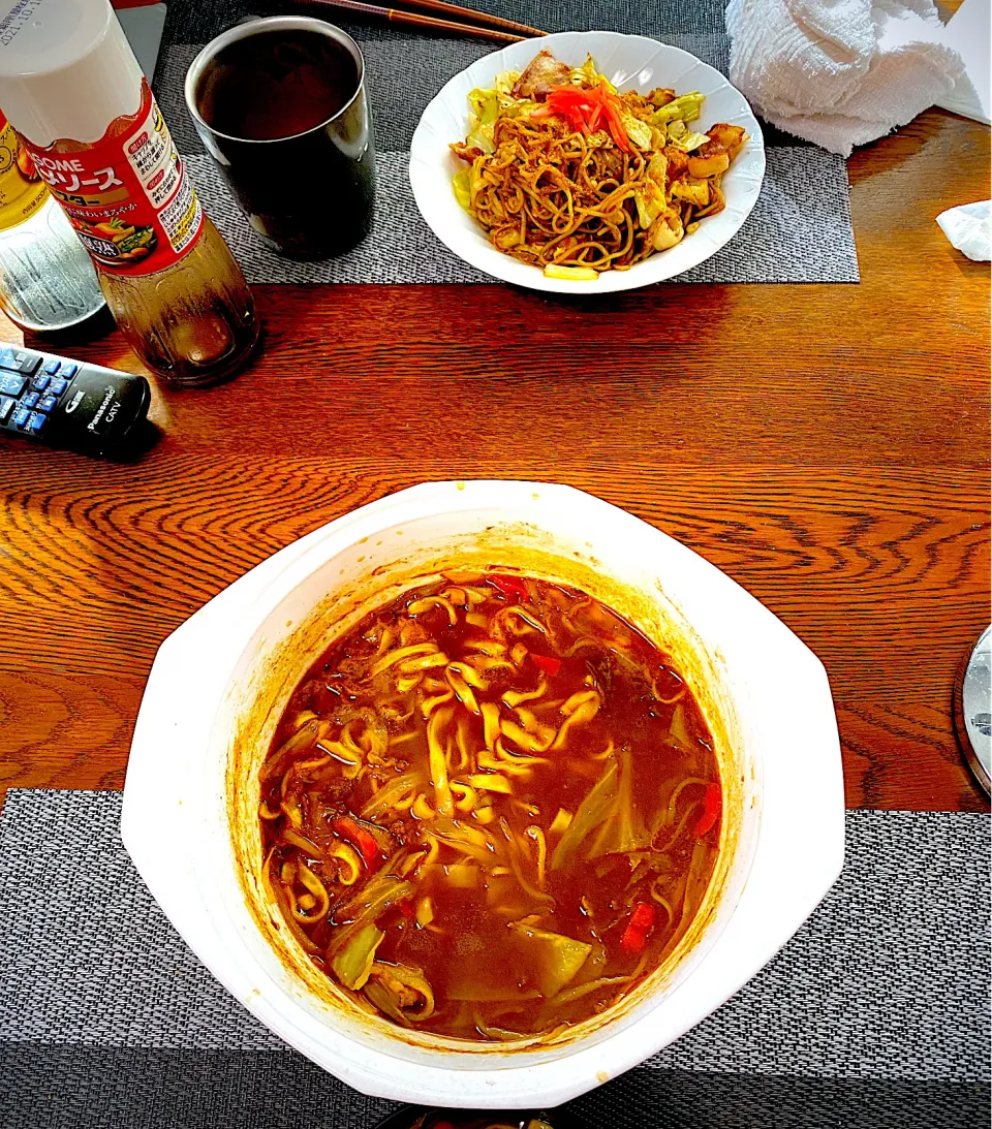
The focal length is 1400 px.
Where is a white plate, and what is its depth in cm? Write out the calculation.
Position in the image: (627, 75)
Opposite edges: (410, 170), (760, 136)
Size in the image = √((760 - 410)² + (170 - 136)²) = 352 px
Real size ≈ 17.7 cm
Distance from the camera = focal length · real size / size in the image = 1400 · 17.7 / 352 = 70.4 cm
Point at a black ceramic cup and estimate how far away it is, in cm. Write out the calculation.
Position in the image: (289, 131)
Opposite edges: (251, 21), (333, 253)
Size in the image = √((333 - 251)² + (253 - 21)²) = 246 px
Real size ≈ 11.6 cm
Distance from the camera = focal length · real size / size in the image = 1400 · 11.6 / 246 = 66.0 cm
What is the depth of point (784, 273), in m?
0.707
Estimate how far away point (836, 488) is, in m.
0.652
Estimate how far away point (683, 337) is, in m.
0.692
